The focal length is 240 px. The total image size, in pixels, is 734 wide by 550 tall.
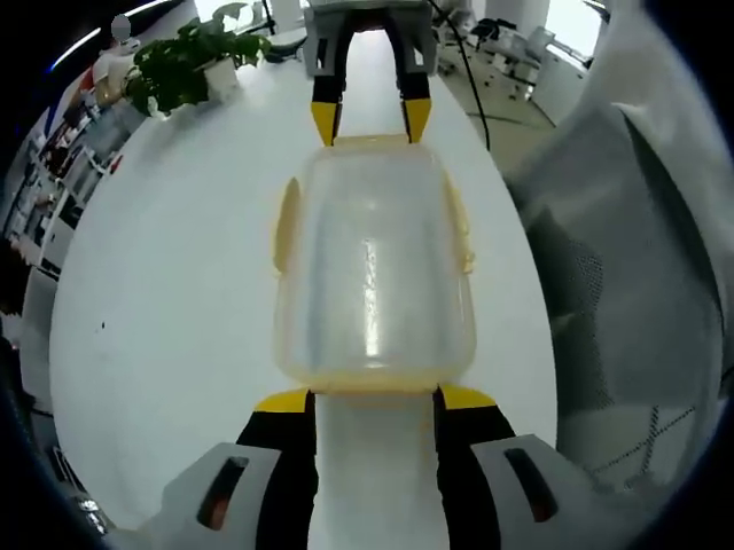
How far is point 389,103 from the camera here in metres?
0.329

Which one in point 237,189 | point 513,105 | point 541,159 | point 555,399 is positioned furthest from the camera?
point 513,105

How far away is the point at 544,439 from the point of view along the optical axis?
14.5 cm

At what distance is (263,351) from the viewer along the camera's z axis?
0.621 feet

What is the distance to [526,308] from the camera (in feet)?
0.639

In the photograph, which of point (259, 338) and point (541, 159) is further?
point (541, 159)

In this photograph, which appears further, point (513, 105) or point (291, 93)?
point (513, 105)

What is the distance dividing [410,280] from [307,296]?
3.20 inches

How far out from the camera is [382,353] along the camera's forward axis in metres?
0.169

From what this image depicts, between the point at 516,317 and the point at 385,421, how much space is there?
14.5cm

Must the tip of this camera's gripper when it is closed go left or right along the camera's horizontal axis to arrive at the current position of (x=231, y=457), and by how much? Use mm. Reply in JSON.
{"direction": "left", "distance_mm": 39}

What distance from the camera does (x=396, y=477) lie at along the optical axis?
145 millimetres

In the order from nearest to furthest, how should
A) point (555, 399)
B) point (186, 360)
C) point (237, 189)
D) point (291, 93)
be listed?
point (555, 399), point (186, 360), point (237, 189), point (291, 93)

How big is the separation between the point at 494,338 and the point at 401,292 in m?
0.092

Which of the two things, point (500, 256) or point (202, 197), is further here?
point (202, 197)

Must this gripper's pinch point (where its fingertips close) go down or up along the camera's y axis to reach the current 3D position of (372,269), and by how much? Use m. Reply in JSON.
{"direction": "up", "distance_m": 0.056}

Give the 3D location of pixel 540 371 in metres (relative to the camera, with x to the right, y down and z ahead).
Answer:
(0.153, 0.087, 0.171)

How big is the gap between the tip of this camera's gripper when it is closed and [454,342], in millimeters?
83

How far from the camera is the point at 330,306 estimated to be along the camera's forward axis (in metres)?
0.183

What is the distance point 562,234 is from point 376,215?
211 millimetres

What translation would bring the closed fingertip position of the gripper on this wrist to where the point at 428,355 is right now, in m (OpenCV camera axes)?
(0.043, 0.008, 0.045)

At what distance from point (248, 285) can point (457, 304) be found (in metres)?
0.189

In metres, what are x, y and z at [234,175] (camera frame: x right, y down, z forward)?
(-0.191, -0.140, 0.276)

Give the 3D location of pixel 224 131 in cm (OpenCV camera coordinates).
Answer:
(-28.2, -27.6, 33.4)

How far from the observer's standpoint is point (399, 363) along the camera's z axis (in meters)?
0.167

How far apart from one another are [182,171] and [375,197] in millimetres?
365

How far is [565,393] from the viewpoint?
17.6 cm
